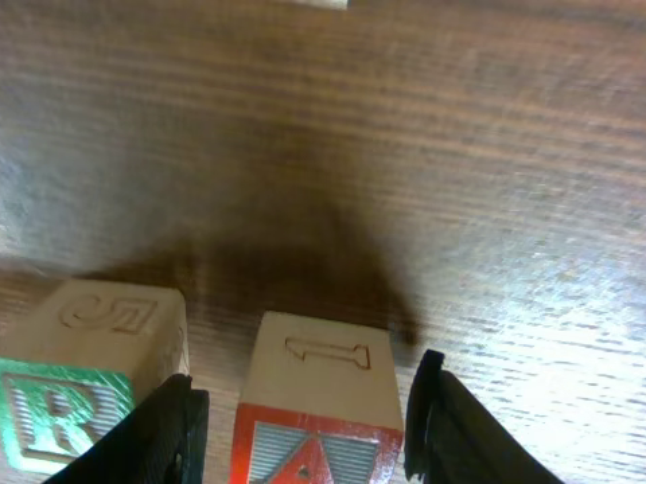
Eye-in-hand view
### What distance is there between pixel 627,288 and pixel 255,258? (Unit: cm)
approximately 8.1 centimeters

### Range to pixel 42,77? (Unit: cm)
approximately 8.5 centimeters

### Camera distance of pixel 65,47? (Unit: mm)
approximately 83 millimeters

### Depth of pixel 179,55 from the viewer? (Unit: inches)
approximately 3.3 inches

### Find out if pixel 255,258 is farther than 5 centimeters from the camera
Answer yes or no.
yes

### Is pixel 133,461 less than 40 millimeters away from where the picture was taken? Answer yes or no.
no

